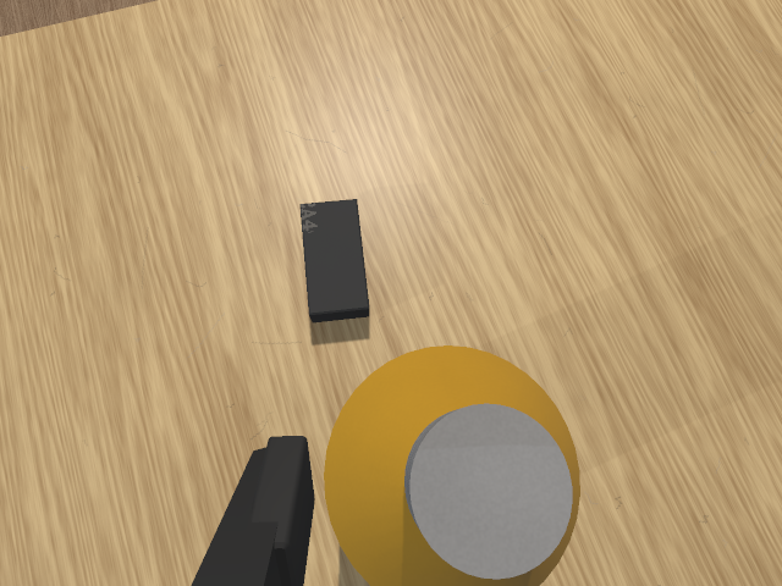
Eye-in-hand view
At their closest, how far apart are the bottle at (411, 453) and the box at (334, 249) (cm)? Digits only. 3
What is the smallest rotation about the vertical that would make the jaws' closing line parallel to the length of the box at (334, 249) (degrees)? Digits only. 84
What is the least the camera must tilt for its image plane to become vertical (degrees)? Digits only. 74
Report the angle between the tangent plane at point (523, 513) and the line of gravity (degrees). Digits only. 90
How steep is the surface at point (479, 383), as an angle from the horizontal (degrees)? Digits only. 52
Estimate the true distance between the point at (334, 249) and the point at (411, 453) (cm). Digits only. 14
